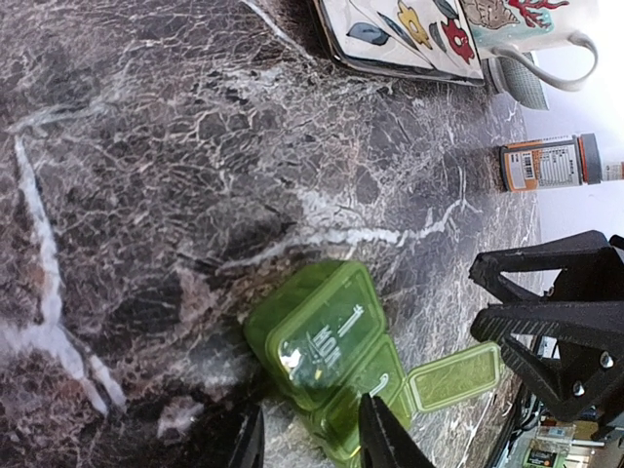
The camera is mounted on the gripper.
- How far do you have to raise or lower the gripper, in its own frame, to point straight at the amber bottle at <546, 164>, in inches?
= up 1.7
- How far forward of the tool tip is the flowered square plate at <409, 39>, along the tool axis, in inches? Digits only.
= 4.7
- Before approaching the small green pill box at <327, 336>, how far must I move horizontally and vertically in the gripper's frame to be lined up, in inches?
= right 0.1; up 1.1
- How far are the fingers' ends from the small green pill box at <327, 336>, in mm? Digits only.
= 28
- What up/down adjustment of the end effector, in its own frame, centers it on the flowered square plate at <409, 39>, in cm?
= up 12.1
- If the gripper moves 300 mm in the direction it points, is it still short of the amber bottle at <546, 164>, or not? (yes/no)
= no
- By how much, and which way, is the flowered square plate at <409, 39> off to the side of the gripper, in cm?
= right 5.4
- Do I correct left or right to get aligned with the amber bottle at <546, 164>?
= right
